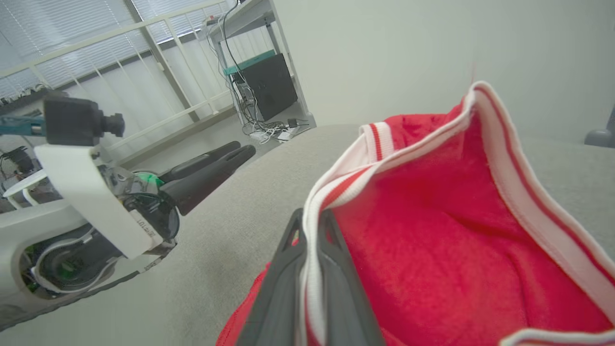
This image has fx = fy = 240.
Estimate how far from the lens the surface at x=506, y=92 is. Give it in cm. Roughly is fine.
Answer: 52 centimeters
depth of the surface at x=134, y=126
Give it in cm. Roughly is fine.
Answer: 218 centimeters
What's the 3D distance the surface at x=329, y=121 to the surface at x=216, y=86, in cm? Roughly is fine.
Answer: 186 centimeters
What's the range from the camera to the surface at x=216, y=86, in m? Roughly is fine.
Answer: 2.43 meters
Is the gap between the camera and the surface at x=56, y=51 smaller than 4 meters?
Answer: yes
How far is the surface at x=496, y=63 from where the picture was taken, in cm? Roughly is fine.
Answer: 52 centimeters
